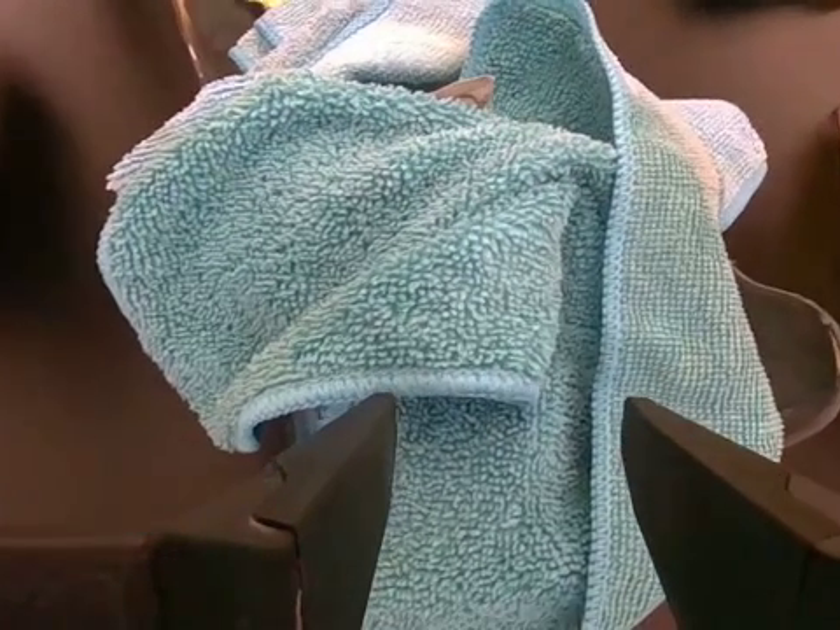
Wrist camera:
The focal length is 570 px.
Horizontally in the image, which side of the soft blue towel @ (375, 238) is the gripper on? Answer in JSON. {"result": "right"}
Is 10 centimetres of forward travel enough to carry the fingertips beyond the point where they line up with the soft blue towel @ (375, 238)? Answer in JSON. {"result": true}
